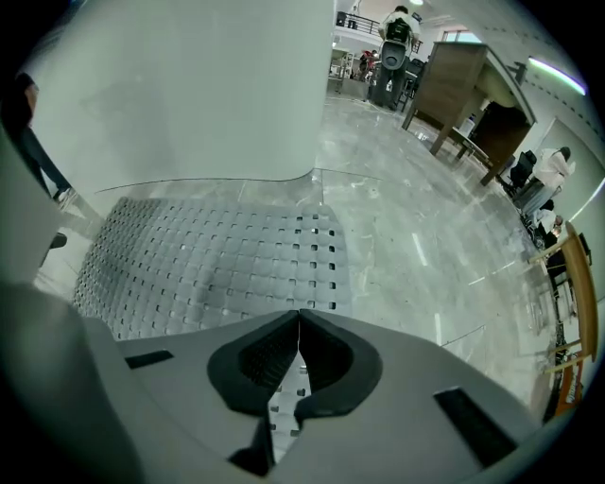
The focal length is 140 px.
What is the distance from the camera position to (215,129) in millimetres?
202

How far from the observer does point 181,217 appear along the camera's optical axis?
23.1 cm

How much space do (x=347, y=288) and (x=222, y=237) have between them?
8.22 inches

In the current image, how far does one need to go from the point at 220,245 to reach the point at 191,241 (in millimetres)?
59

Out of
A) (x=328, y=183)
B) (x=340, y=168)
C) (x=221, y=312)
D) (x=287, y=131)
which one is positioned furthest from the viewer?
(x=340, y=168)

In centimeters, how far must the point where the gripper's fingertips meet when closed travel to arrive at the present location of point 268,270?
9.7

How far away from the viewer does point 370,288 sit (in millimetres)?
193

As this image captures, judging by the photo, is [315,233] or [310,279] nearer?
[310,279]

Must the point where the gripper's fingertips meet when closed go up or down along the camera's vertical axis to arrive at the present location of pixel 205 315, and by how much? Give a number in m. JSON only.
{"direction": "down", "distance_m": 0.049}

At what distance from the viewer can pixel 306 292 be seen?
183 mm

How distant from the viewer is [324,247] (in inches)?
8.58

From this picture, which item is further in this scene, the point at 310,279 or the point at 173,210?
the point at 173,210

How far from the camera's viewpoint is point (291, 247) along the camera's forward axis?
216mm

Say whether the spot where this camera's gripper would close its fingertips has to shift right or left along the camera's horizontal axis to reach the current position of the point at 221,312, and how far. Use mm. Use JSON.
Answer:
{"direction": "left", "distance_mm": 97}

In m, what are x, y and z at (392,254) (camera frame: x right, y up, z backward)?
(0.162, -0.029, -0.225)

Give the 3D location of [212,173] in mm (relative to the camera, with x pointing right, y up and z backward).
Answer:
(-207, 151, -283)

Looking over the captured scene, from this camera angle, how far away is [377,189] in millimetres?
317

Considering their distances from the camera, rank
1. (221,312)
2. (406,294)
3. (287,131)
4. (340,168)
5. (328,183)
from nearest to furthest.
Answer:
(221,312) < (406,294) < (287,131) < (328,183) < (340,168)

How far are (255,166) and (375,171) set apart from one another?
32.7 centimetres

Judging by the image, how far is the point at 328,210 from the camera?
26.2 centimetres

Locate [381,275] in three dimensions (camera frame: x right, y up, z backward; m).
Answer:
(0.127, -0.059, -0.205)

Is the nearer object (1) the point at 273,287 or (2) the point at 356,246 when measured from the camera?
(1) the point at 273,287

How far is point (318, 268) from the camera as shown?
201mm

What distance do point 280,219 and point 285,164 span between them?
0.406ft

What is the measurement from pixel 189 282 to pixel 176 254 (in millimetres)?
60

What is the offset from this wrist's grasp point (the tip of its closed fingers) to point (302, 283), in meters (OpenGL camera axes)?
(0.008, -0.008, -0.083)

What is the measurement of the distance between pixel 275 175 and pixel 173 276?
269 millimetres
